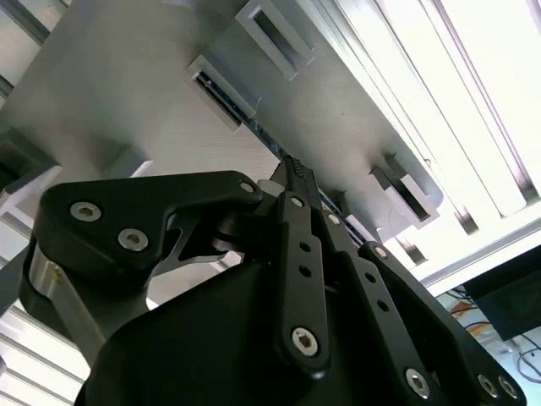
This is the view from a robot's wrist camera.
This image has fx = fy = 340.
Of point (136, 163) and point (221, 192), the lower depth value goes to point (221, 192).
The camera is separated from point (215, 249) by 11 centimetres.
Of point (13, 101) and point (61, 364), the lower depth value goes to point (13, 101).
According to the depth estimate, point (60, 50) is 17 centimetres from the camera.
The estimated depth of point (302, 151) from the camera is 19 centimetres.
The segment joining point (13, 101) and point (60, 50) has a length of 4 centimetres.
